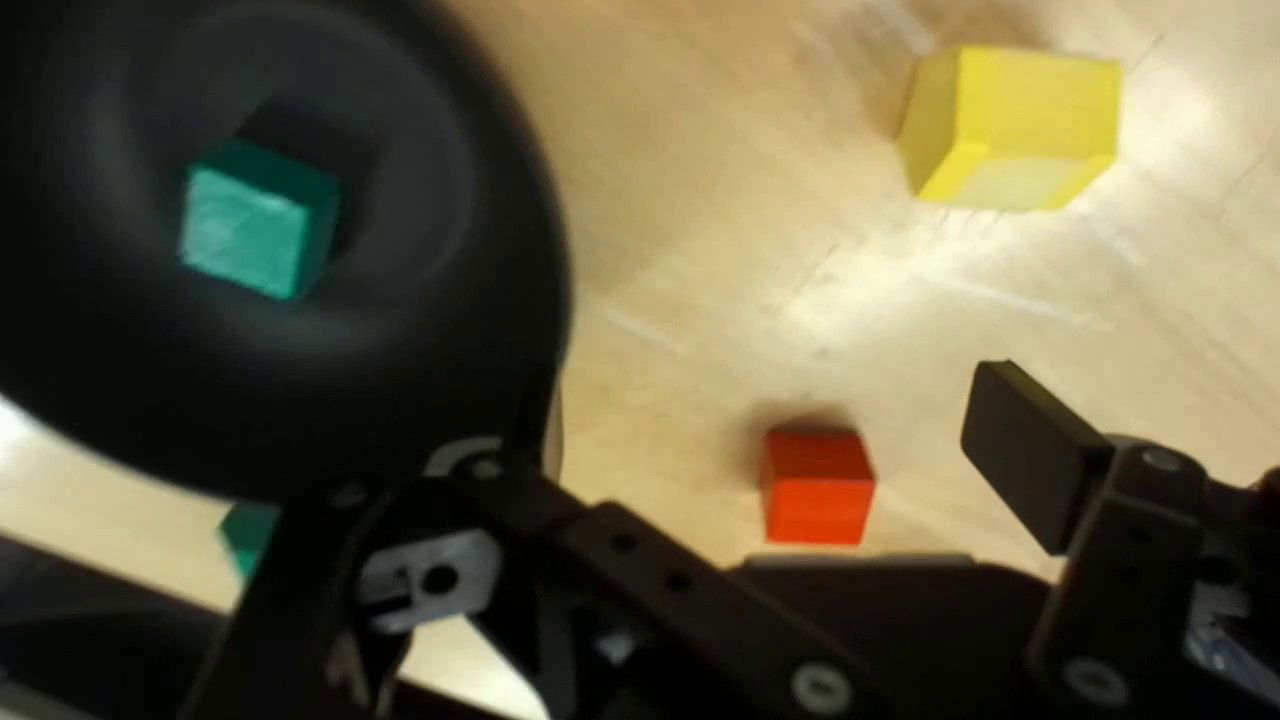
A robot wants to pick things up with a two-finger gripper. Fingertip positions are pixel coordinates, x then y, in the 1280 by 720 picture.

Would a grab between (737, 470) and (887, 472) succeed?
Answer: Yes

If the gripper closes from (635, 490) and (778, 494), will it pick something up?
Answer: No

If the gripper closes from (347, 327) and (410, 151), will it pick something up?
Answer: No

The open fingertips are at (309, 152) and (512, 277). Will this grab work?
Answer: No

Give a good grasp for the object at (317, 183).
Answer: [[184, 167], [372, 240]]

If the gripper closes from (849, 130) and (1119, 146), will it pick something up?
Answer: Yes

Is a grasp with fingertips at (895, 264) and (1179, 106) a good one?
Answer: No

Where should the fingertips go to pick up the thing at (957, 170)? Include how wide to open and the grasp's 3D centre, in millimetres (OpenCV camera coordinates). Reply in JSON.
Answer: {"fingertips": [[857, 75], [1119, 155]], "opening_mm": 80, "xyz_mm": [96, -68, 202]}

